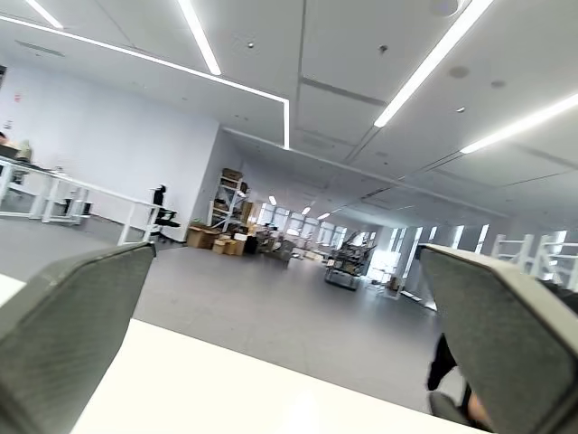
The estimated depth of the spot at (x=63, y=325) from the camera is 6 cm.
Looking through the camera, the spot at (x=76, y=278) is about 7 cm away.
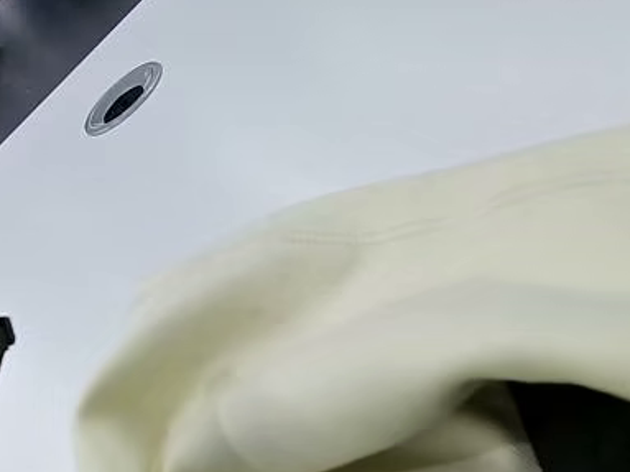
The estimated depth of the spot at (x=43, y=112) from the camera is 45 cm.
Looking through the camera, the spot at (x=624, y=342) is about 8 cm away.
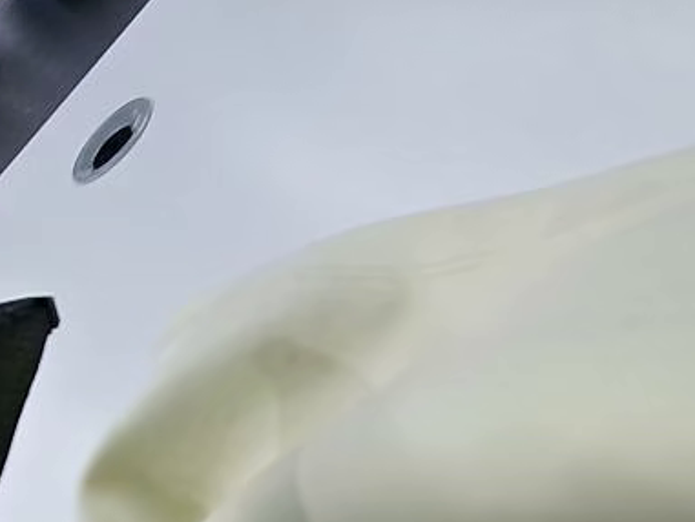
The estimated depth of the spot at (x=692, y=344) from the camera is 9 cm.
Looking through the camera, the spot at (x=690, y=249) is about 10 cm away.
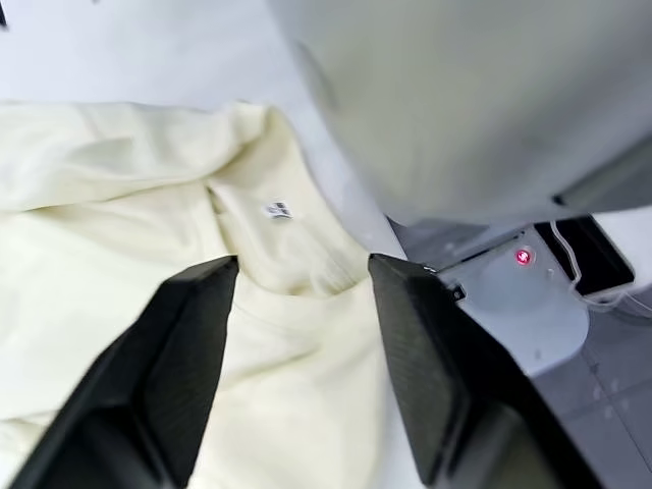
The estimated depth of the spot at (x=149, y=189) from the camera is 22 cm.
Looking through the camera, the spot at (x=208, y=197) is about 21 cm away.
